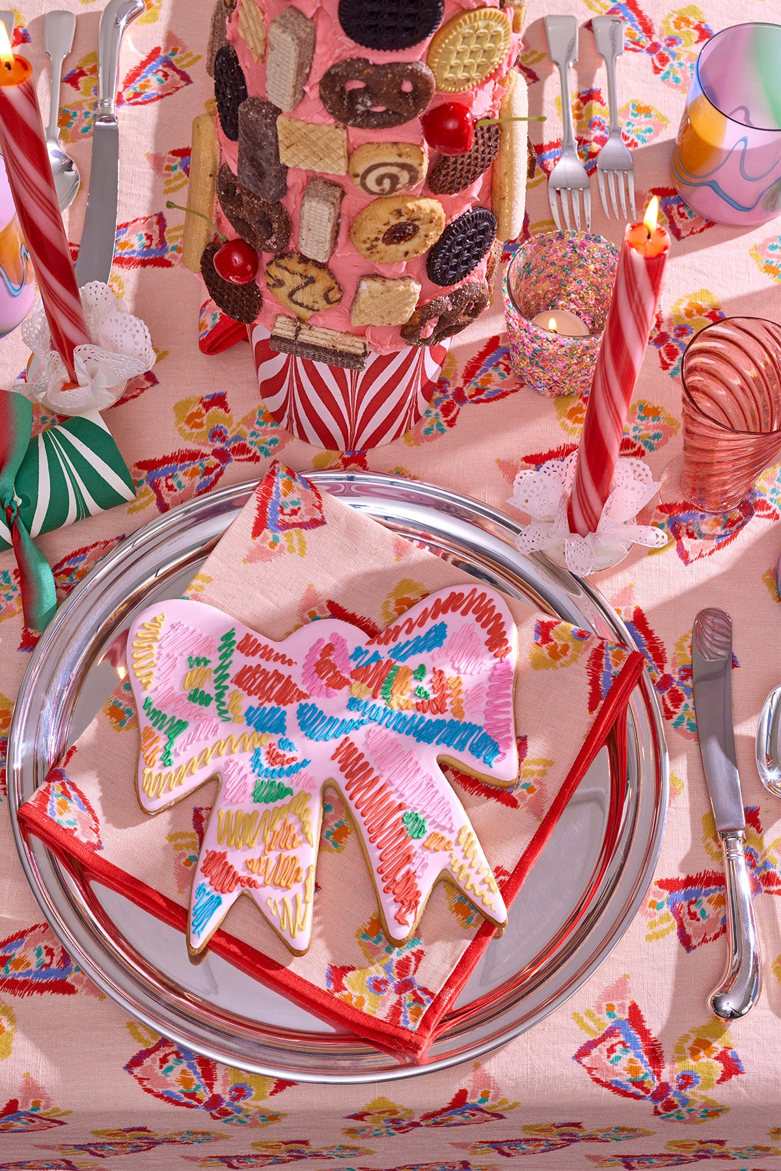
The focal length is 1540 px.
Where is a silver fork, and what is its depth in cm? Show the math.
Position in the image: (569, 157)
Opposite edges: (560, 17), (578, 230)
Size in pixels = √((578 - 560)² + (230 - 17)²) = 214 px
True size ≈ 13.8 cm
Distance from the camera = focal length × true size / size in pixels = 1540 × 13.8 / 214 = 99.3 cm
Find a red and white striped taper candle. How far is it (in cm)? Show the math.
Position in the image: (617, 366)
Opposite edges: (580, 533), (655, 196)
Size in pixels = √((655 - 580)² + (533 - 196)²) = 345 px
True size ≈ 16.7 cm
Distance from the camera = focal length × true size / size in pixels = 1540 × 16.7 / 345 = 74.5 cm
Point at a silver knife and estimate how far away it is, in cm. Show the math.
Position in the image: (727, 806)
Opposite edges: (710, 609), (745, 1013)
Size in pixels = √((745 - 710)² + (1013 - 609)²) = 406 px
True size ≈ 21.7 cm
Distance from the camera = focal length × true size / size in pixels = 1540 × 21.7 / 406 = 82.3 cm
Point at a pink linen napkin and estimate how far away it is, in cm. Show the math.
Position in the image: (347, 937)
Opposite edges: (183, 932), (520, 605)
Size in pixels = √((520 - 183)² + (932 - 605)²) = 470 px
True size ≈ 23.8 cm
Distance from the camera = focal length × true size / size in pixels = 1540 × 23.8 / 470 = 78.0 cm
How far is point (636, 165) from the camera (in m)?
0.999
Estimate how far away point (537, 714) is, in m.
0.794
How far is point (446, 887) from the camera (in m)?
0.764
